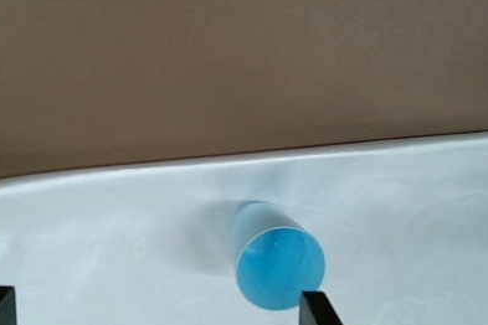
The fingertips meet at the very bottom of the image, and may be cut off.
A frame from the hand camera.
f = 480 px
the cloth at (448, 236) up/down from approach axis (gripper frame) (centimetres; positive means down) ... 7.5
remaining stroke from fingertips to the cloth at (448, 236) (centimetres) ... 32.2
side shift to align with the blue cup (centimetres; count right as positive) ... 9.5
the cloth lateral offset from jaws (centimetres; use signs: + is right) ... 27.7
